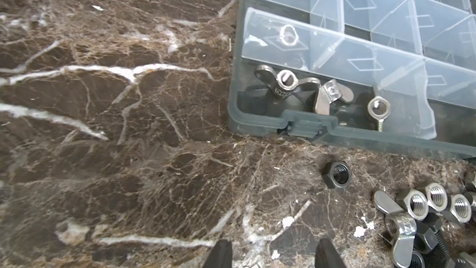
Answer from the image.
Keeping the black nut at pixel 336,170 visible while masking the hex nut at pixel 434,191, from which side of the image should a card slide in: right or left?
Answer: right
To place a cup beside the black nut at pixel 336,170 on the side away from the hex nut at pixel 434,191, should it go right or left of the black nut at pixel 336,170 in the image?
Answer: left
